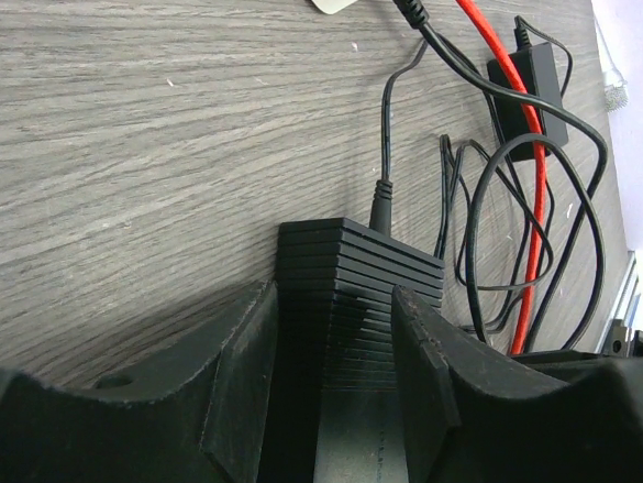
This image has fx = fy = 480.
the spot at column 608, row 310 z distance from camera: 54 centimetres
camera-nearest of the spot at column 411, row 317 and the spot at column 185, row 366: the spot at column 185, row 366
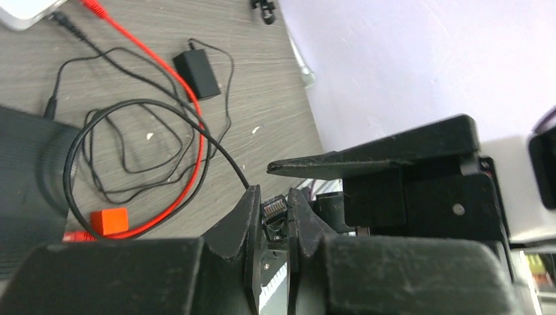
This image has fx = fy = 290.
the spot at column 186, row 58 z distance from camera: 41 centimetres
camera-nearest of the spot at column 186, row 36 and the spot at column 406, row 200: the spot at column 406, row 200
